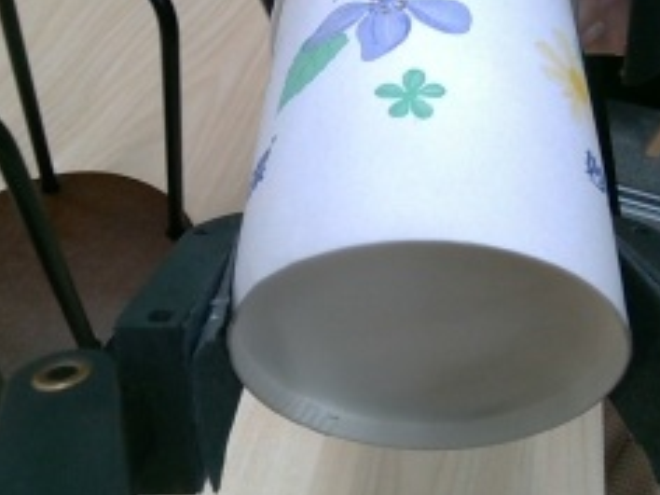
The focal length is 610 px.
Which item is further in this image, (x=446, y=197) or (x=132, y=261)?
(x=132, y=261)

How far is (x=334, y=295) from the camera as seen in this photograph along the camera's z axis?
0.217ft

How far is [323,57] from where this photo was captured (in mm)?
79

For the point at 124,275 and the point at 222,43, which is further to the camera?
the point at 222,43

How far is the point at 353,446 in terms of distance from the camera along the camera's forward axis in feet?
0.759

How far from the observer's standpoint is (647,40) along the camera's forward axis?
0.104m

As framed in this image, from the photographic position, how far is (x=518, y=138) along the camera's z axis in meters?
0.066

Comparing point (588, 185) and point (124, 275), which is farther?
point (124, 275)

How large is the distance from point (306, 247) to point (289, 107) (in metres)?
0.025

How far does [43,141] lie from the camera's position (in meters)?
0.263

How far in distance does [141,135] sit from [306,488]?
20.6 centimetres

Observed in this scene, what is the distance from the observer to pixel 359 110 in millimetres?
70

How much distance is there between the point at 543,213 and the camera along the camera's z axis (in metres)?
0.061

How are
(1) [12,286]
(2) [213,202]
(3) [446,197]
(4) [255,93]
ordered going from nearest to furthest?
(3) [446,197] → (1) [12,286] → (2) [213,202] → (4) [255,93]

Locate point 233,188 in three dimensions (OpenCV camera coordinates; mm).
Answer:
(-49, -30, 313)

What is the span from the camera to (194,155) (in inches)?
12.78

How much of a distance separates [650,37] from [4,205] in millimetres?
263

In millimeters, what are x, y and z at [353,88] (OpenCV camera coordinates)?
(3, -19, 72)

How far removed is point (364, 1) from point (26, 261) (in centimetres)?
22.0

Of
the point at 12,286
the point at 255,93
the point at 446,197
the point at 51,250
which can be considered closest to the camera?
the point at 446,197

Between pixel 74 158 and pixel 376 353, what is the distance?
0.922 feet

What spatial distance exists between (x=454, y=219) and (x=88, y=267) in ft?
0.751

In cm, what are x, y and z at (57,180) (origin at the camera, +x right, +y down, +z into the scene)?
(-12.4, -3.1, 28.2)
